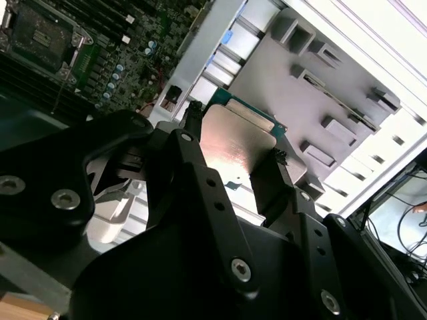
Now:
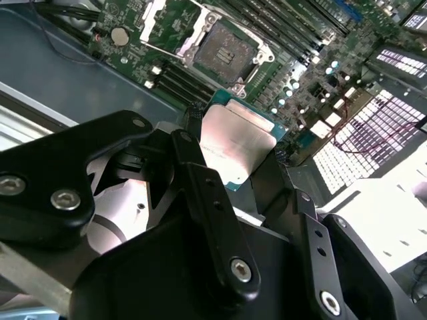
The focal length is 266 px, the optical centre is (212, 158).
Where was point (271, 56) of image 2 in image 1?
[89, 38]
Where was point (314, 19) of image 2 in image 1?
[122, 1]
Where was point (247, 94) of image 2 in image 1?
[77, 79]
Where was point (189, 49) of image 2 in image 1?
[0, 31]
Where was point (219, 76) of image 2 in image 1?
[41, 60]
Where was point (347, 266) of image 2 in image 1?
on the gripper
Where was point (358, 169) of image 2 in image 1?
hidden
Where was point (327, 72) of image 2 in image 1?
[147, 52]
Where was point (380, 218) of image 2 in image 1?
hidden
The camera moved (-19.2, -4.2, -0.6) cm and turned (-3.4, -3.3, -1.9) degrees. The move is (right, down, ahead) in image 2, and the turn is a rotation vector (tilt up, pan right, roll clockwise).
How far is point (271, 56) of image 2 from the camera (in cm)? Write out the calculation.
Match in image 1: (89, 38)
Lens distortion: small
Without the rotation = (89, 38) rotated by (3.4, 3.3, 1.9) degrees = (108, 18)
Disparity in x = 108 - 271 = -163 px
Pixels from centre = 108 - 212 = -104 px
Depth = (focal length × move right - pixels from centre × move ahead) / disparity = (266 × (-19.2) - (-104) × (-0.6)) / (-163) = (-5107.2 - 62.4) / (-163) = -5169.6 / (-163) = 31.7 cm
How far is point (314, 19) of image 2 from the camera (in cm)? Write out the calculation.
Match in image 1: (122, 1)
Lens distortion: small
Without the rotation = (122, 1) rotated by (3.4, 3.3, 1.9) degrees = (141, -21)
Disparity in x = 141 - 314 = -173 px
Pixels from centre = 141 - 212 = -71 px
Depth = (focal length × move right - pixels from centre × move ahead) / disparity = (266 × (-19.2) - (-71) × (-0.6)) / (-173) = (-5107.2 - 42.6) / (-173) = -5149.8 / (-173) = 29.8 cm
